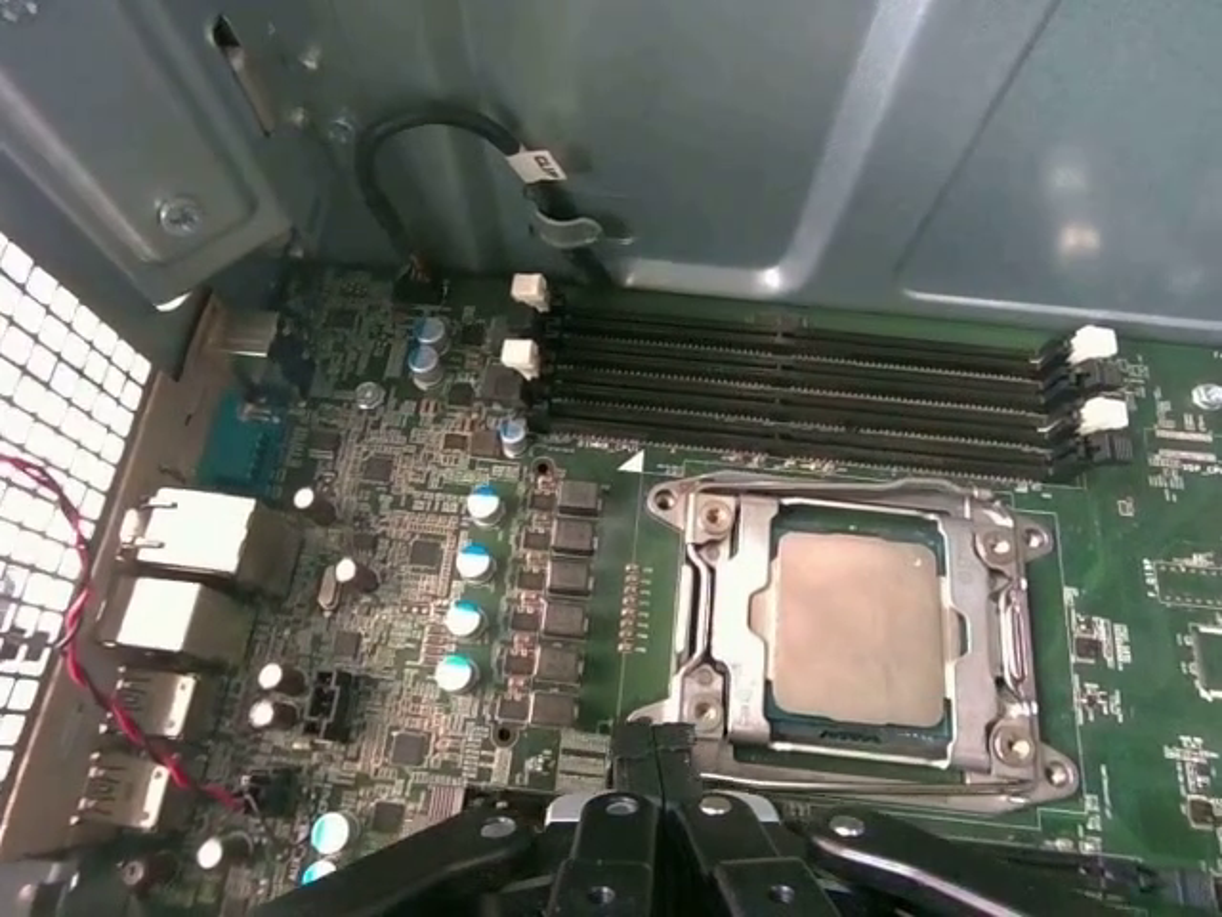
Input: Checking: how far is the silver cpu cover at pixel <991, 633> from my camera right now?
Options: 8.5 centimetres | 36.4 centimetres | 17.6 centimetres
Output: 17.6 centimetres
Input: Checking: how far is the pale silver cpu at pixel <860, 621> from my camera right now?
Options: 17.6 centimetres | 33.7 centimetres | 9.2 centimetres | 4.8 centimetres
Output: 17.6 centimetres
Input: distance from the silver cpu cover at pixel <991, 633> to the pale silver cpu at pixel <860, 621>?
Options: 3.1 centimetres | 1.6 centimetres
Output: 3.1 centimetres
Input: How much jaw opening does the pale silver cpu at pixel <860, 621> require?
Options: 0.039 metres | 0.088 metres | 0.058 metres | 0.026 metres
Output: 0.039 metres
